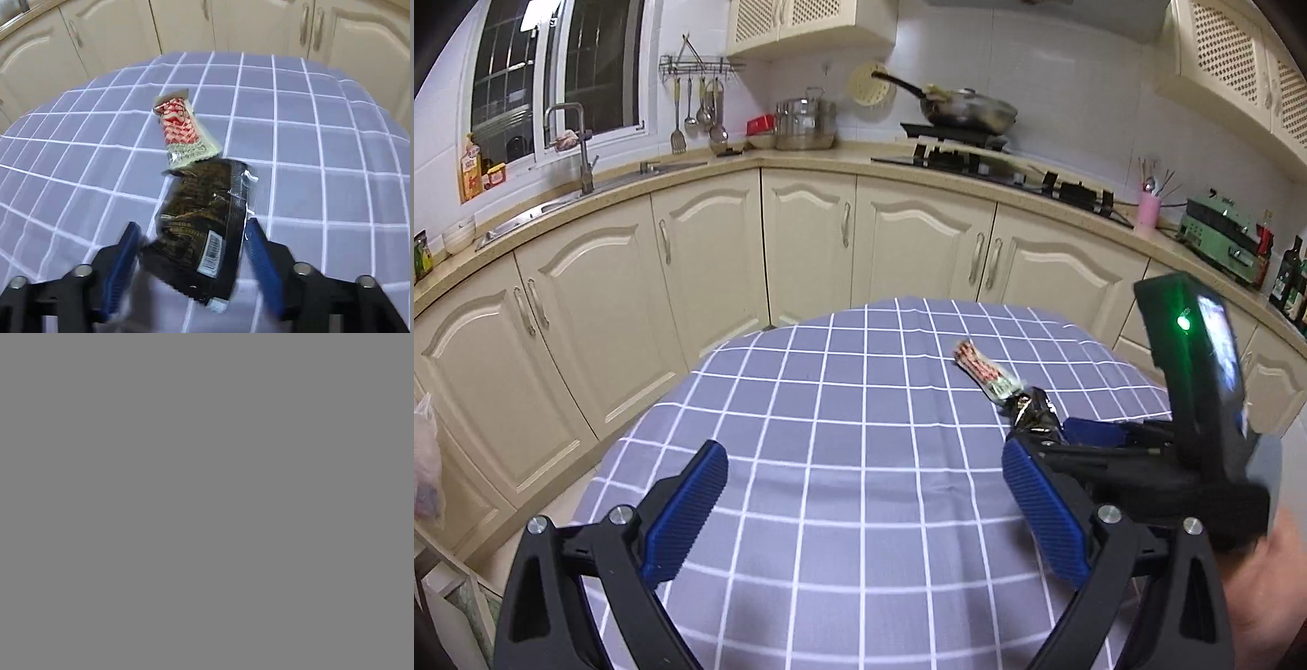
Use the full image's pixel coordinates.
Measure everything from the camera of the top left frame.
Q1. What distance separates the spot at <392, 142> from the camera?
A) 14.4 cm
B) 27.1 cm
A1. A) 14.4 cm

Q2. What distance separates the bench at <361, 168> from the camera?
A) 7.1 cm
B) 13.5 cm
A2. B) 13.5 cm

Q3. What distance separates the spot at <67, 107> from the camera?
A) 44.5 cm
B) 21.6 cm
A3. B) 21.6 cm

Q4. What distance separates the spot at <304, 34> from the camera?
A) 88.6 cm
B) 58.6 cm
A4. B) 58.6 cm

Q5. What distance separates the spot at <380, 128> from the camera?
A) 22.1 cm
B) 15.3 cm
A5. B) 15.3 cm

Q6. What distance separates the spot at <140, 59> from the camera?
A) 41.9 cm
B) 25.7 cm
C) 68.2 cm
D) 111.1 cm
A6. D) 111.1 cm

